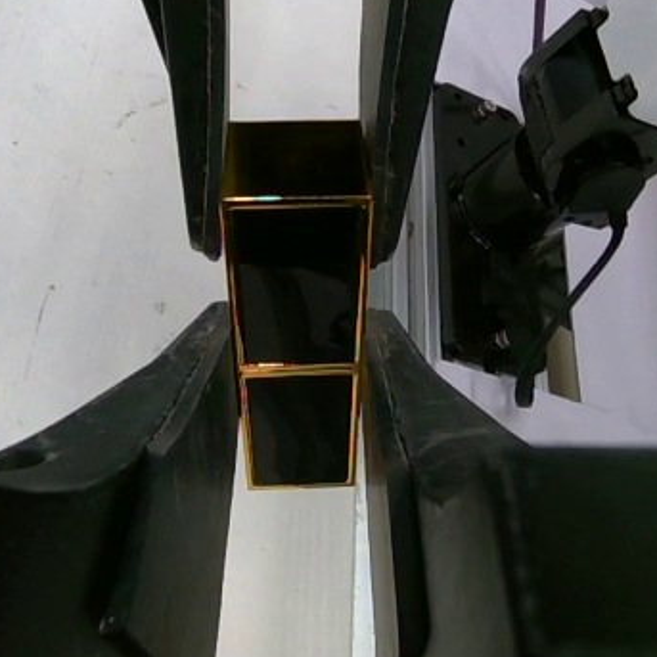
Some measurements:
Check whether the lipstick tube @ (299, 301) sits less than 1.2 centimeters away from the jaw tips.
No.
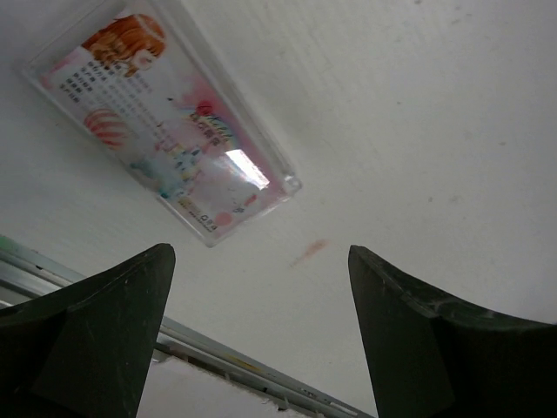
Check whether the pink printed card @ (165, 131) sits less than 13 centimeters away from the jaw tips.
Yes.
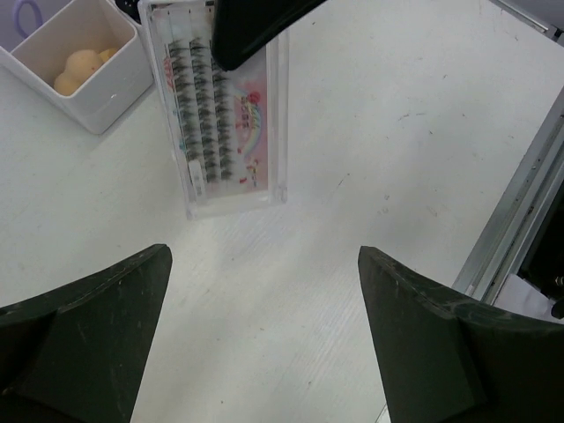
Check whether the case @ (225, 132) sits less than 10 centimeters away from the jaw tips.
Yes.
